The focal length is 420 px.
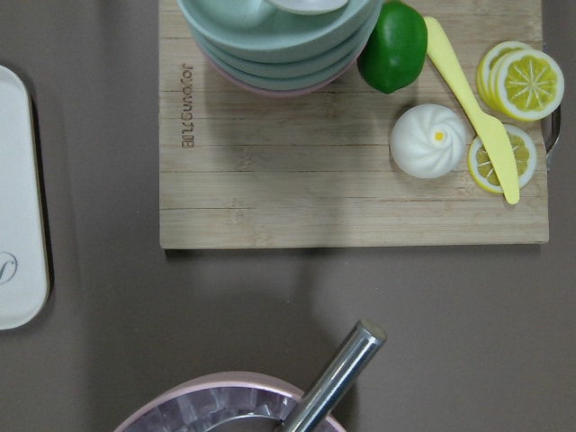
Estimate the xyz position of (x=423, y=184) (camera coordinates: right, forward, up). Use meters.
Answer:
(0.114, 0.354, 0.025)

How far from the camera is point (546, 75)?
0.336 meters

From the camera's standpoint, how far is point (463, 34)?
35.7 centimetres

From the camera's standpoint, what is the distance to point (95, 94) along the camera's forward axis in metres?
0.361

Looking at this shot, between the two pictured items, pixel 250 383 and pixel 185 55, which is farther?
pixel 185 55

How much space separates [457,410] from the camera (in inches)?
14.43

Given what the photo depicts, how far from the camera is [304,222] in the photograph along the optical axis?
35.0 cm

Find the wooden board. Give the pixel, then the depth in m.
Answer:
[351, 198], 0.351 m

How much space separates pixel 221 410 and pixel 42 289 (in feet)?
0.619

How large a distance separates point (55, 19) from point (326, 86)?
0.799 feet

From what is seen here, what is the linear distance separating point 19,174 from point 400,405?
388 millimetres

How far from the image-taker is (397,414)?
1.197 feet

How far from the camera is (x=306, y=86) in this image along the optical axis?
0.931ft

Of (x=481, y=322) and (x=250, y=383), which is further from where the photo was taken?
(x=481, y=322)

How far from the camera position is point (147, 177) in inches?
14.22

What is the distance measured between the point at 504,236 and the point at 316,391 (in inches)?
8.56

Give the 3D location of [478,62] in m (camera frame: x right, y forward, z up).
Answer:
(0.162, 0.356, 0.131)
